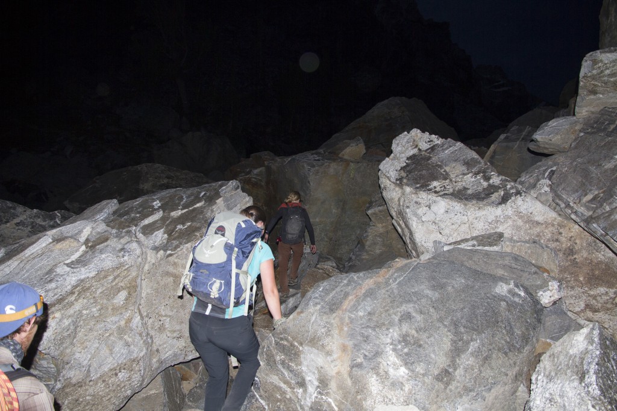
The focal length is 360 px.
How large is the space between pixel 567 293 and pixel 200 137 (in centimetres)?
1477

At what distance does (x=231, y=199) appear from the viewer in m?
4.54

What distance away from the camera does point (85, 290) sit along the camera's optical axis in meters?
3.31

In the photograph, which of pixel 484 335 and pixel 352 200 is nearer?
pixel 484 335

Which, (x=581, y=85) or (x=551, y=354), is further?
(x=581, y=85)

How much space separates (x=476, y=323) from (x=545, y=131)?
3490 mm

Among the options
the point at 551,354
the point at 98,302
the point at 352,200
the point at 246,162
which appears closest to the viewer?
the point at 551,354

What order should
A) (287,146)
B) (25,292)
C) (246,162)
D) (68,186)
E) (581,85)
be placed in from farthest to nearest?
(287,146)
(68,186)
(246,162)
(581,85)
(25,292)

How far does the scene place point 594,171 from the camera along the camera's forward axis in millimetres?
4098

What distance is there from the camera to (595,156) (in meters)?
4.20

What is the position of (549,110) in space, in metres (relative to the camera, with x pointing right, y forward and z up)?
(6.55, 9.75, 2.58)

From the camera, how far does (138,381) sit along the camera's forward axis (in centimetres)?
352

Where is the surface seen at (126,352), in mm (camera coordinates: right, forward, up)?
(-1754, 3461, -1417)

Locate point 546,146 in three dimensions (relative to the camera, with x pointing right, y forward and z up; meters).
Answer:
(3.25, 4.89, 0.80)

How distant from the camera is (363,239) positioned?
643 cm

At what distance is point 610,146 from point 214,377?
485 cm

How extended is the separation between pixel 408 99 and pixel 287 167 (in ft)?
17.1

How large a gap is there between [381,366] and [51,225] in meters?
4.86

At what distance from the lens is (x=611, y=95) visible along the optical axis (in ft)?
15.0

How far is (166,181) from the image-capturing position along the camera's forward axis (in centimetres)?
824

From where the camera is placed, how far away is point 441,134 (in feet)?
33.9

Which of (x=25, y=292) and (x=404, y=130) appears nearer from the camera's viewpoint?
(x=25, y=292)

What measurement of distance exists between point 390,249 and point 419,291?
343 cm
